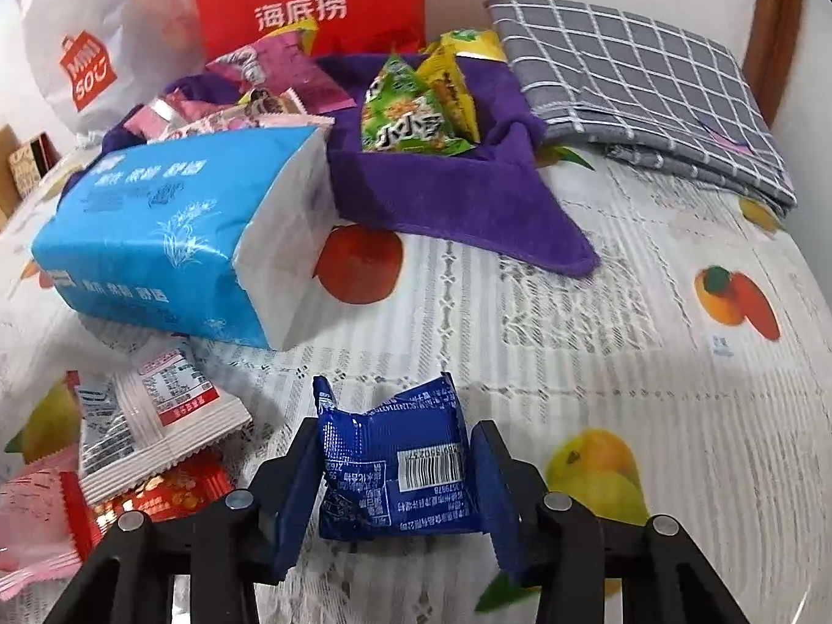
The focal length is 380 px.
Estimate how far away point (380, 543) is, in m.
0.107
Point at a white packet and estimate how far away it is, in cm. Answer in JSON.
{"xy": [148, 417], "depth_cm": 10.3}
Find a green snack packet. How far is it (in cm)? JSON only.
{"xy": [403, 116], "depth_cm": 19.2}
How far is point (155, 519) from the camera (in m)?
0.089
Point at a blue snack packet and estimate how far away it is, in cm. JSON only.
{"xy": [399, 461], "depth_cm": 10.4}
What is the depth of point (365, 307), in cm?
16.1
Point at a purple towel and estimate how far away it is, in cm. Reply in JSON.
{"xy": [484, 196], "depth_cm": 16.4}
